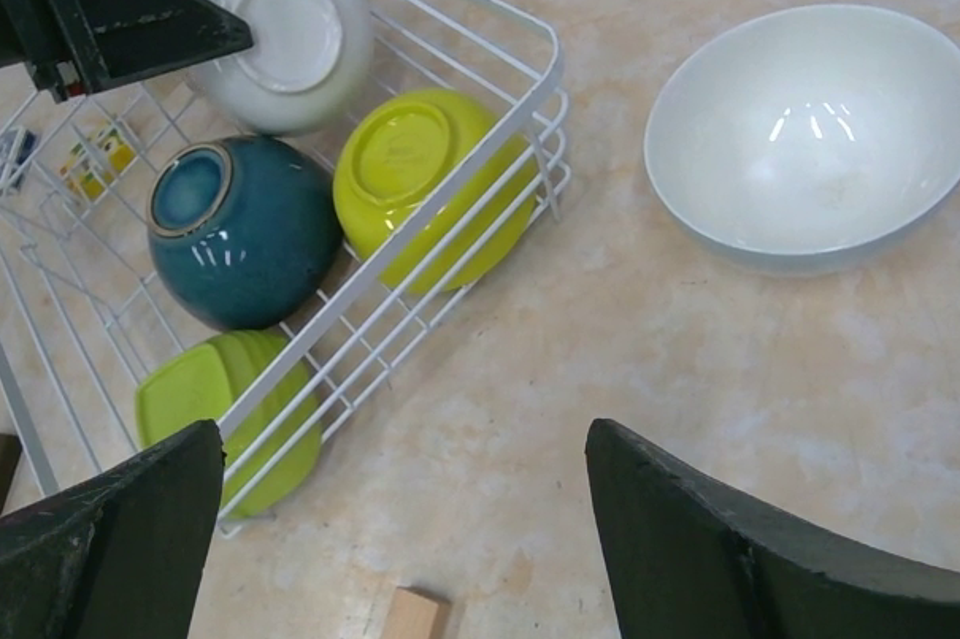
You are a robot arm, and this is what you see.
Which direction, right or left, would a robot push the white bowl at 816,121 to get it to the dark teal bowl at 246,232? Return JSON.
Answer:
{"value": "left"}
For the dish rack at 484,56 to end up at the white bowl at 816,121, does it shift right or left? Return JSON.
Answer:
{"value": "right"}
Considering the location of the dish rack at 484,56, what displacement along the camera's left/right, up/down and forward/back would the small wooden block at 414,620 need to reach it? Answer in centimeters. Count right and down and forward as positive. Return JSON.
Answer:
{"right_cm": 4.4, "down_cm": -31.7, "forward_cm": 12.0}
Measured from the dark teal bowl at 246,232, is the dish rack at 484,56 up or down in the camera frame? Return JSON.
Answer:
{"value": "up"}
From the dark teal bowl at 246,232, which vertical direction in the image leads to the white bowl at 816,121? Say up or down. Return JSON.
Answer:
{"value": "up"}
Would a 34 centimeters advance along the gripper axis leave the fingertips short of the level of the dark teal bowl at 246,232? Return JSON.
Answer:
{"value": false}
